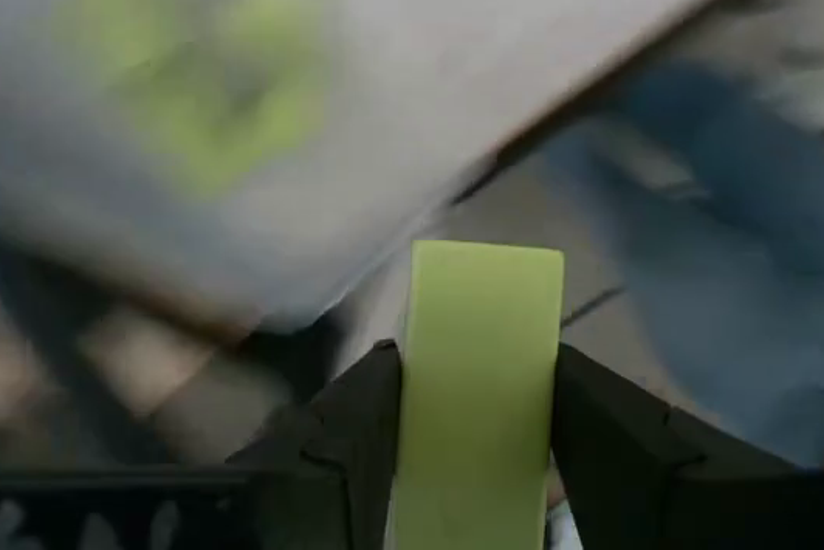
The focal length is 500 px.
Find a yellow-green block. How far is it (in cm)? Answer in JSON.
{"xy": [482, 324], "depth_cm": 9.2}
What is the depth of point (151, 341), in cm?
27.1
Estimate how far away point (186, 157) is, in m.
0.23
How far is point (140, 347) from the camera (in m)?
0.27
